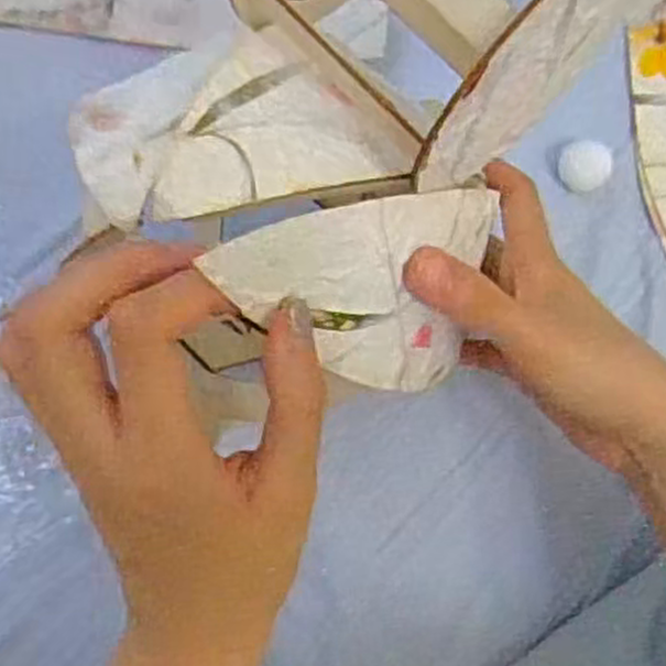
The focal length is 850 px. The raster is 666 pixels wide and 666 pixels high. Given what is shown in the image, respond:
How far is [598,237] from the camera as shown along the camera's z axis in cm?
49.0

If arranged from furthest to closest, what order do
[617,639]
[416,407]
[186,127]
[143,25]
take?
1. [143,25]
2. [416,407]
3. [617,639]
4. [186,127]

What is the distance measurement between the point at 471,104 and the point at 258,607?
181mm

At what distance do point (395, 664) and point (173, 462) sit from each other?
25.8 centimetres

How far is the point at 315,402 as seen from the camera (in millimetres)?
278

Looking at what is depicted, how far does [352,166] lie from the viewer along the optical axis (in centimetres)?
28.2

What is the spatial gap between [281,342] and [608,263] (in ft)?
0.936

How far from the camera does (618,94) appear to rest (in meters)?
0.500

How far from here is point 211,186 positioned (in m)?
0.270

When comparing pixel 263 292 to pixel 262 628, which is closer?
pixel 263 292

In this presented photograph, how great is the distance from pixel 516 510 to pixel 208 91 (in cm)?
28.8

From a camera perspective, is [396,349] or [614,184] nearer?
[396,349]

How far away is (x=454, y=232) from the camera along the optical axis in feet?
1.037

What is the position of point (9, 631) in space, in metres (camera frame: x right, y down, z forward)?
(-0.164, 0.152, 0.445)

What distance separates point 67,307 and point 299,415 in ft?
0.251

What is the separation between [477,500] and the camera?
0.462 meters

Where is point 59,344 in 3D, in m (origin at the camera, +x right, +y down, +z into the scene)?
(-0.076, 0.003, 0.249)

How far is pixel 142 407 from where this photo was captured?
25.4 cm

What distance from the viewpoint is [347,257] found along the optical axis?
0.277 m

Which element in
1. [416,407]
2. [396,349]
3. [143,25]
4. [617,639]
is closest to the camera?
[396,349]

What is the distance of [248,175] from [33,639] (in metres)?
0.303

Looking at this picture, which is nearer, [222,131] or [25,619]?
[222,131]

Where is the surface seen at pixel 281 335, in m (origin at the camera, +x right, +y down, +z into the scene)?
(-0.016, 0.001, 0.267)
